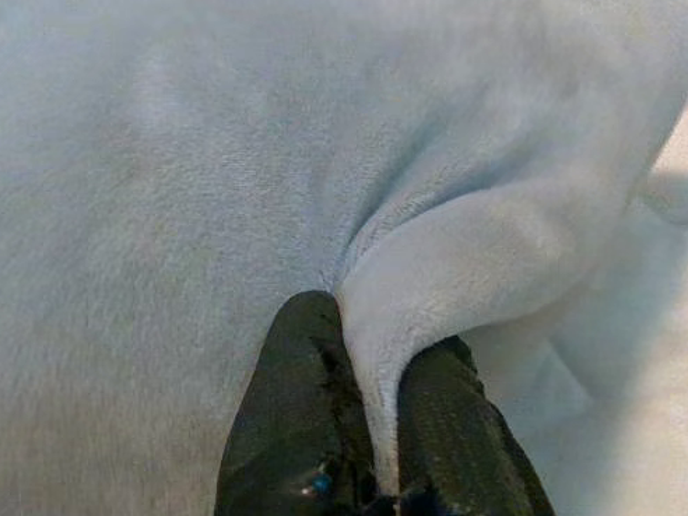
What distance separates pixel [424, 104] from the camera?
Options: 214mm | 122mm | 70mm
122mm
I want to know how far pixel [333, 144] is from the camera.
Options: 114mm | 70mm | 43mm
114mm
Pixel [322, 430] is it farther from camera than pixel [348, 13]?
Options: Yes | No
No
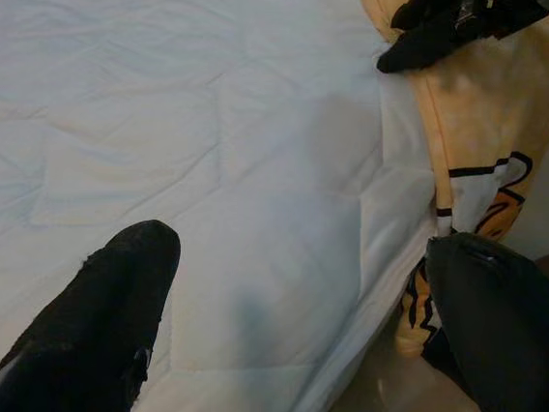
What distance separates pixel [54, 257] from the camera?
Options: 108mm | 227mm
227mm
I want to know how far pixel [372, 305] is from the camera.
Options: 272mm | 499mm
272mm
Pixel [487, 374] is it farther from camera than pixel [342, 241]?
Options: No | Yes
No
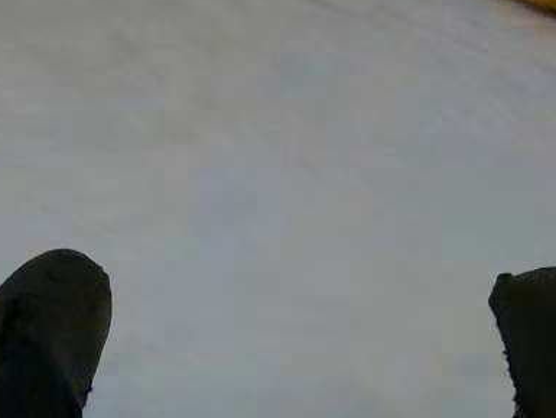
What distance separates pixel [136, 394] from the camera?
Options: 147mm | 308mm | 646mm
308mm
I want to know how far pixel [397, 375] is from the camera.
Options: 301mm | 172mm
301mm
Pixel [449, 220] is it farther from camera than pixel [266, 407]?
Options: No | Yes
Yes
